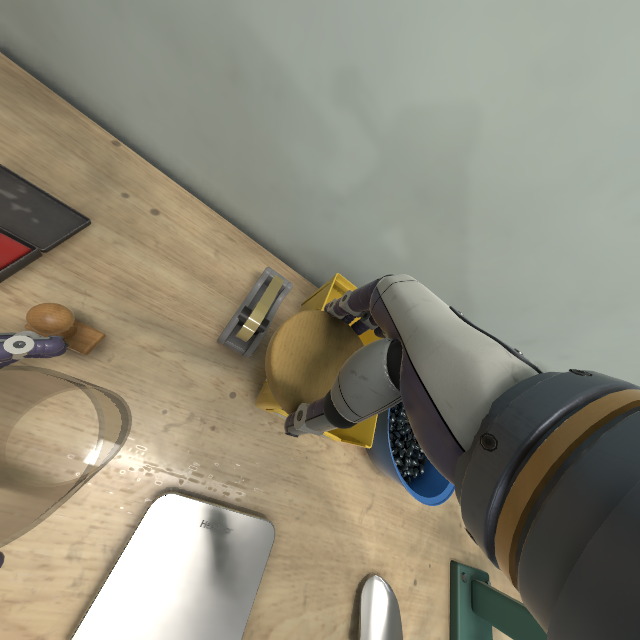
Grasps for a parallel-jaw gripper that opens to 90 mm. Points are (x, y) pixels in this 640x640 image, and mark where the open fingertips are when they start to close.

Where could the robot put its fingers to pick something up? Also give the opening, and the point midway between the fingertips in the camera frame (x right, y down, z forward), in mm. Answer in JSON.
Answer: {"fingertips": [[239, 295], [276, 319]], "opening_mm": 72, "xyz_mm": [-103, -21, 380]}

